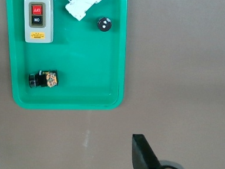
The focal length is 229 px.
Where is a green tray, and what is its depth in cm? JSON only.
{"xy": [17, 27], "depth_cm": 50.7}
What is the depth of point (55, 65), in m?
0.549
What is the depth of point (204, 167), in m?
0.605
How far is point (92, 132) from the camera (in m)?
0.587
